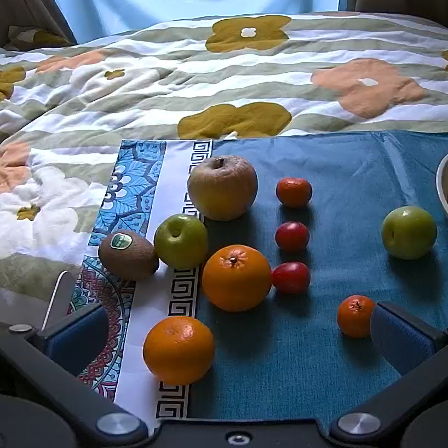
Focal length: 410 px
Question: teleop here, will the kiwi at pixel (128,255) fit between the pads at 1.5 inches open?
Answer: nope

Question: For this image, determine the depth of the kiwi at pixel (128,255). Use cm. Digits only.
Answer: 37.8

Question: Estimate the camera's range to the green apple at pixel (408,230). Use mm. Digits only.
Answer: 357

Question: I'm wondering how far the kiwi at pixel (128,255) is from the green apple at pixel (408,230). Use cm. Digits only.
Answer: 26.4

